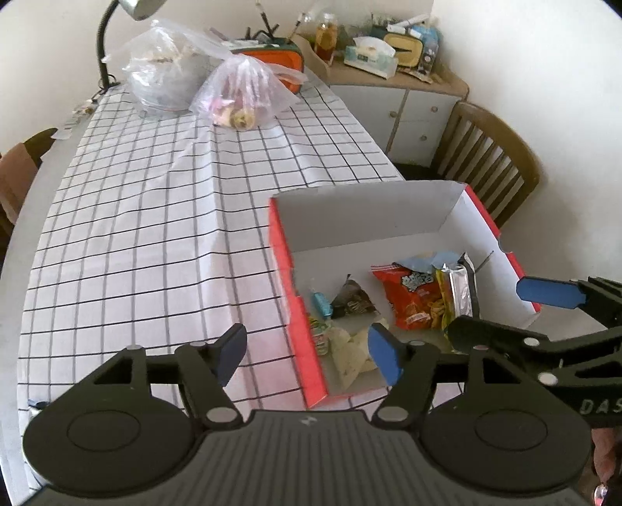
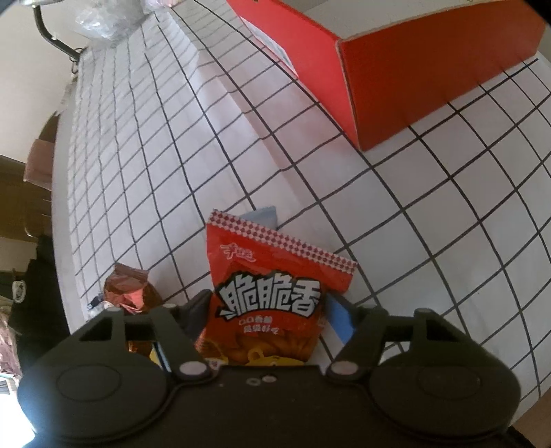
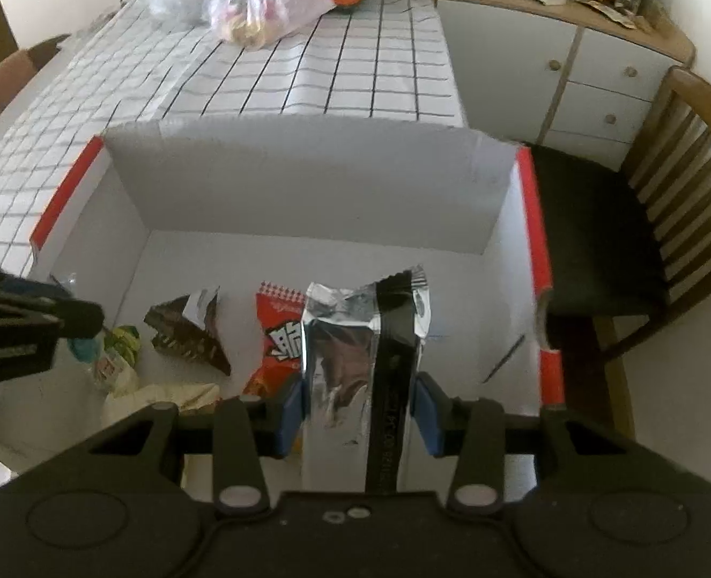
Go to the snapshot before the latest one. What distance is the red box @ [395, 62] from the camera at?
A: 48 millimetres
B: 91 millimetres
B
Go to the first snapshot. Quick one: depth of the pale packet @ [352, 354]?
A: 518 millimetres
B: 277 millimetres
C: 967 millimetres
B
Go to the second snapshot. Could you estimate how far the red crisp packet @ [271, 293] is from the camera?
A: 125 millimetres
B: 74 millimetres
A
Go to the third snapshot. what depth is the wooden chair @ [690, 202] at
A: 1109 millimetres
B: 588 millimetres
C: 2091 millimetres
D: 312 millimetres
B
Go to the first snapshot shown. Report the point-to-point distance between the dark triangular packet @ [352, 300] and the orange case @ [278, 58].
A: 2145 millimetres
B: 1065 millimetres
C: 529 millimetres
C
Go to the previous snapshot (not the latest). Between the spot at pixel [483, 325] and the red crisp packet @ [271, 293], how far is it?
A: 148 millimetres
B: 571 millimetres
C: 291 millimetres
A
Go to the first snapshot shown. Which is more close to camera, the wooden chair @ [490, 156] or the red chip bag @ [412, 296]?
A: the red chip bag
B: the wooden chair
A
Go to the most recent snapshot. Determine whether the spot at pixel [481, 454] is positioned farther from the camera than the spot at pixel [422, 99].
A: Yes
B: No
B
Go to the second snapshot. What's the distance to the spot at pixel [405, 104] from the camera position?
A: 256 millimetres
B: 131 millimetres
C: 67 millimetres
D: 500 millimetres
B
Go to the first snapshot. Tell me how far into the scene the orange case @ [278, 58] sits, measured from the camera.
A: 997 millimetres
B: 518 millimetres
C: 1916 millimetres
B
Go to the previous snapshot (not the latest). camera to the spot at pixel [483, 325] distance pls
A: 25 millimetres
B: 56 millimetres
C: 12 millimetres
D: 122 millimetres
D
